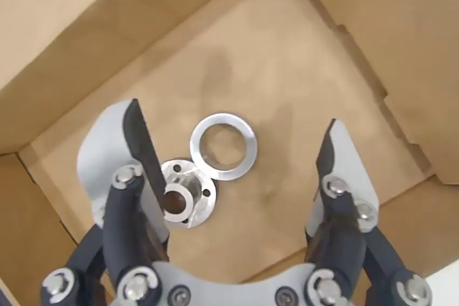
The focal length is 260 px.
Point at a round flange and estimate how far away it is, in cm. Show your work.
Location: (223, 118)
Edges: (197, 124), (250, 168)
Span in pixels = √((250 − 197)² + (168 − 124)²) = 69 px
True span ≈ 5.2 cm
Distance = focal length × true span ÷ span in pixels = 260 × 5.2 ÷ 69 = 19.6 cm
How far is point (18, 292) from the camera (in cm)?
16.6
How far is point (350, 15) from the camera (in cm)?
16.9
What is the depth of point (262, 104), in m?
0.194
